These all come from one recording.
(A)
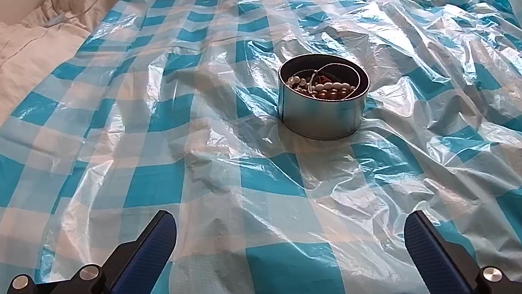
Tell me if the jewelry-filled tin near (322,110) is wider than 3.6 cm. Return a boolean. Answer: True
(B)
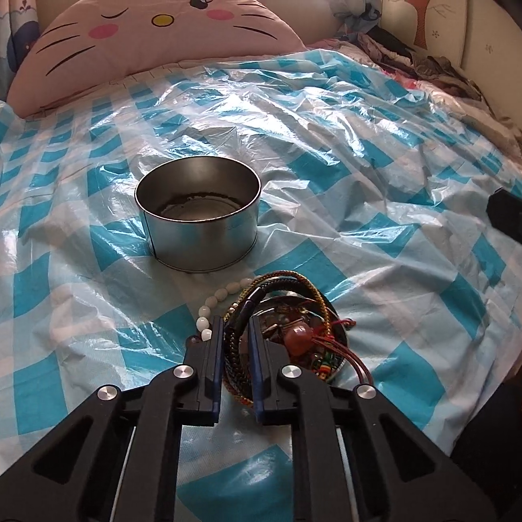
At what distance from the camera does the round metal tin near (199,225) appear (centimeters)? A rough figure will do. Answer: About 15 cm
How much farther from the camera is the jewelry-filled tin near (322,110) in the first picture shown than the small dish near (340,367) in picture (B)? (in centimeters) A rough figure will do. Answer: 15 cm
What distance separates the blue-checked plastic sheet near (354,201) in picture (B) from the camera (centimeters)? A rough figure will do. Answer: About 23 cm
